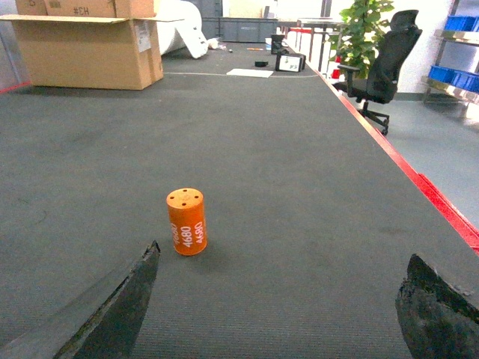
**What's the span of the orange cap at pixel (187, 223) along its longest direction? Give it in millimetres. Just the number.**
91

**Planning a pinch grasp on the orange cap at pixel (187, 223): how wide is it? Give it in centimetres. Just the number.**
4.2

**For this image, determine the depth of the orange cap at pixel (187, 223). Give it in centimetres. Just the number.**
37.3

